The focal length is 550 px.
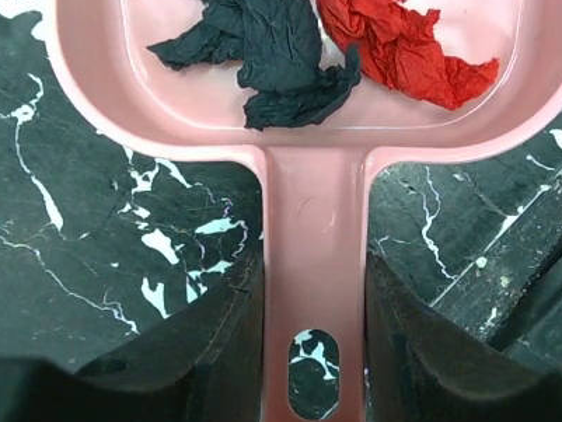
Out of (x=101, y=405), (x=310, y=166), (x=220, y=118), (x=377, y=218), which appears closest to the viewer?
(x=101, y=405)

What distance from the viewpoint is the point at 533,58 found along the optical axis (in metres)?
0.151

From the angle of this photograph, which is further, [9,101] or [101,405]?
[9,101]

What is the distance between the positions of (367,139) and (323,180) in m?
0.029

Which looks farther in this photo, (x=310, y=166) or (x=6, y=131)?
(x=6, y=131)

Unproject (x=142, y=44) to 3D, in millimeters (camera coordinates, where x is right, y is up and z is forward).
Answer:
(-41, 50, 165)

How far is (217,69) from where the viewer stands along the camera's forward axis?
0.165 metres

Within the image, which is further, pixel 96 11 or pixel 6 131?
pixel 6 131

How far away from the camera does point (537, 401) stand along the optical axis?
3.8cm

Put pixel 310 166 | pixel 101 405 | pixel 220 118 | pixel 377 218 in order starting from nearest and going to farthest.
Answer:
pixel 101 405
pixel 310 166
pixel 220 118
pixel 377 218

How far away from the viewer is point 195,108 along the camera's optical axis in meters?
0.166

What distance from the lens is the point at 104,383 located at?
0.066 m

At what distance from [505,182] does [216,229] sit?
0.330 ft

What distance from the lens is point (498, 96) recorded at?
15.7 centimetres

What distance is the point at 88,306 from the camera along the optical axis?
0.649 ft

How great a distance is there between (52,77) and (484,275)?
16.2 centimetres

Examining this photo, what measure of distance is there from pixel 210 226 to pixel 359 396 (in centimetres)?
7.9

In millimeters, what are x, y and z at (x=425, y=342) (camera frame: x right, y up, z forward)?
(22, -20, 84)

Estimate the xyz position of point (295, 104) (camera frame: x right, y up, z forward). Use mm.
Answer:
(4, 30, 156)

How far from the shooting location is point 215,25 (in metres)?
0.157

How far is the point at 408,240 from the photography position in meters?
0.190

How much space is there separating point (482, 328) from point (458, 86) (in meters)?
0.100

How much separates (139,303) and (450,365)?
0.471 feet
